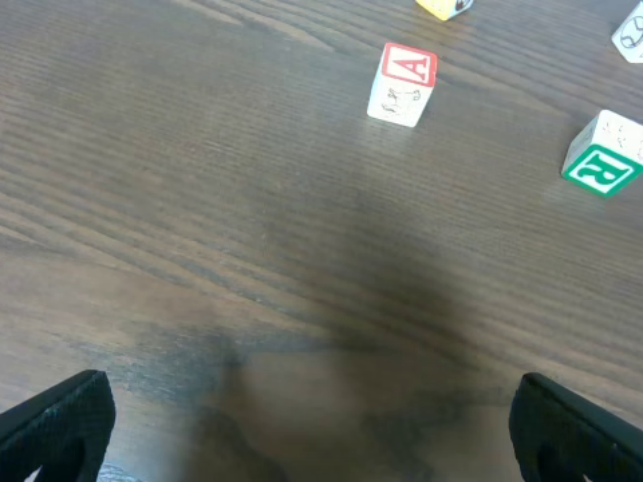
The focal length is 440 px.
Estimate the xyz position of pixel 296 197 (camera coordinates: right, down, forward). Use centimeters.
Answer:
(-1.3, -2.2, 22.1)

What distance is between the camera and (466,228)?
0.749ft

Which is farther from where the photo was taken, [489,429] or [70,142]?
[70,142]

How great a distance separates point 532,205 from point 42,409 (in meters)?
0.242

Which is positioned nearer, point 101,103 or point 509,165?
point 101,103

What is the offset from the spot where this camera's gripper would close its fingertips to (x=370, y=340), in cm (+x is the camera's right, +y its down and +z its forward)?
(2.5, 1.0, 9.6)

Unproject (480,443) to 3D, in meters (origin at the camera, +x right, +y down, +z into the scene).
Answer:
(0.064, 0.083, 0.178)

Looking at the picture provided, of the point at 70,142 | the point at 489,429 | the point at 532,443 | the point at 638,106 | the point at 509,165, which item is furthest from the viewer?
the point at 638,106

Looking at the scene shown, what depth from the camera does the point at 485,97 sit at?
0.281 m

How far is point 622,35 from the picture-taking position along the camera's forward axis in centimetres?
32.6

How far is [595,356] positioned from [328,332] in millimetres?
126

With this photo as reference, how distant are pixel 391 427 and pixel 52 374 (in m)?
0.135

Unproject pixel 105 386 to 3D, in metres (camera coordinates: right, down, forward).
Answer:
(-0.047, 0.032, 0.092)

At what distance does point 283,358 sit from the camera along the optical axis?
0.597ft

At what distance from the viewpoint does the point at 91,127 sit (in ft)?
0.730

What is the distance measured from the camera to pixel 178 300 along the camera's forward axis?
186 millimetres

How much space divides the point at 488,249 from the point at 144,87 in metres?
0.207

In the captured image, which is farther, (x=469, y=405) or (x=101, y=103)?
(x=101, y=103)

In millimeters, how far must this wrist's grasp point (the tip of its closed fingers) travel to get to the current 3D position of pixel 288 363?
88

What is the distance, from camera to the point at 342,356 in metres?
0.186

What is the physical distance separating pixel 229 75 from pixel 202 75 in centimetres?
1.6

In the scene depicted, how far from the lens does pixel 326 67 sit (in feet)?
0.892

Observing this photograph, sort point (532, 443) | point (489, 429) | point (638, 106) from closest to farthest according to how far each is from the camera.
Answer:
point (532, 443), point (489, 429), point (638, 106)

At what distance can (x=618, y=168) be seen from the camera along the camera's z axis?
23.5 cm

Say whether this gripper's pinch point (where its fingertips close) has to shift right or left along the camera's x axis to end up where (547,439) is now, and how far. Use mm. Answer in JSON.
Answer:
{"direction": "right", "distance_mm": 47}

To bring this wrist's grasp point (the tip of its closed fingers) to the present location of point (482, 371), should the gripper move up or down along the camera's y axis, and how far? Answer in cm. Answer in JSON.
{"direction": "down", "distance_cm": 2.4}

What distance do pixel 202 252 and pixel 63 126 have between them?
104 mm
